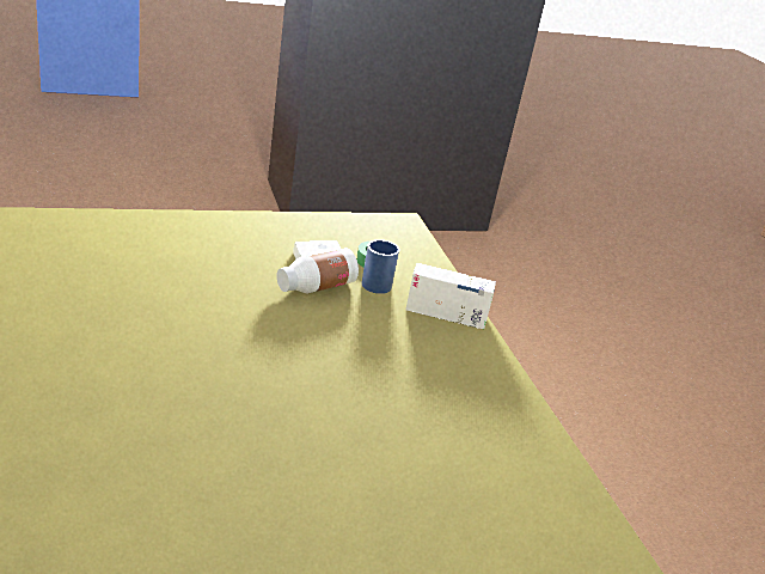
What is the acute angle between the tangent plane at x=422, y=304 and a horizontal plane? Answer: 90°.
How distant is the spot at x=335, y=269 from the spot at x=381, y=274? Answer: 6.3 cm.
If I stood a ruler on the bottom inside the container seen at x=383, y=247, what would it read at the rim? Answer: 5.5 cm.
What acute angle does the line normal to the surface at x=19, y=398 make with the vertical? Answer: 0°.
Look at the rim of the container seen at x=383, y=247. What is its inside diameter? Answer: 3.7 cm.
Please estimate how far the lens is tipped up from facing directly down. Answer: 60°.
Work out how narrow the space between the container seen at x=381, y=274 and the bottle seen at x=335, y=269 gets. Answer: 1.2 cm.
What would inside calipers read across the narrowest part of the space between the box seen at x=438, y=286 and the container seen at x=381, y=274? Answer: 2.8 cm.
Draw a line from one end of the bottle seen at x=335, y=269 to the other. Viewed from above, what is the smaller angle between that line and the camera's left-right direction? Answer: 37°.
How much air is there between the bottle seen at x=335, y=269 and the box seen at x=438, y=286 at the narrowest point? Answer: 7.1 cm.
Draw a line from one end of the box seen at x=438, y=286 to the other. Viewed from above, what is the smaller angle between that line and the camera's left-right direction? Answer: 12°.
